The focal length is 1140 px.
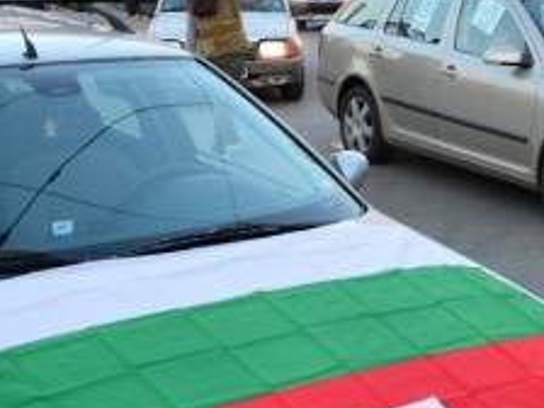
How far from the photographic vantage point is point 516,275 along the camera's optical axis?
6.55 m

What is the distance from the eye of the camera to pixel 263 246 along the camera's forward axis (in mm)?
3293

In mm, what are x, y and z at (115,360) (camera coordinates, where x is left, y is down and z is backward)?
(352, 356, -2603)

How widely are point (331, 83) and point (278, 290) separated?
7247mm

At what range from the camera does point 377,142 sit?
952cm

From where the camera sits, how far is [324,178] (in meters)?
3.82

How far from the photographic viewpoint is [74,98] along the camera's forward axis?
3.67m

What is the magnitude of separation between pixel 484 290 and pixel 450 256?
0.29 m

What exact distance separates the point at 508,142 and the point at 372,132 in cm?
187

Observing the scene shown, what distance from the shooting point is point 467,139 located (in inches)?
329

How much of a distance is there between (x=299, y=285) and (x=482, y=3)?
581cm

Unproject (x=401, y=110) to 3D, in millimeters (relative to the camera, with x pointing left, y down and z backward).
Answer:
(-1041, -745, -9097)

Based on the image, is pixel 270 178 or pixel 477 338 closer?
pixel 477 338

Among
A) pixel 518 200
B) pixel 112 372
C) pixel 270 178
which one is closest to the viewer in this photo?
pixel 112 372

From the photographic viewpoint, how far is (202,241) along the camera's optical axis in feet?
10.8

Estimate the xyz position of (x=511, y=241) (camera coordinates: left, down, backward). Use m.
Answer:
(-1.56, 0.24, -7.32)

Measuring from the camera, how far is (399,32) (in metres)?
9.20

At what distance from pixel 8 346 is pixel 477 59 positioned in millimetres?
6106

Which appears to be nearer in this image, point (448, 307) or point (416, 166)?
point (448, 307)

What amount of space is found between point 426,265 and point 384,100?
20.1 ft

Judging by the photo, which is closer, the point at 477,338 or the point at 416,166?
the point at 477,338

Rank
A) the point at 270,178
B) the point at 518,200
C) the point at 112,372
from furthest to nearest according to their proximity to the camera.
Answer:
the point at 518,200
the point at 270,178
the point at 112,372

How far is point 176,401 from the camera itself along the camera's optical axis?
245cm
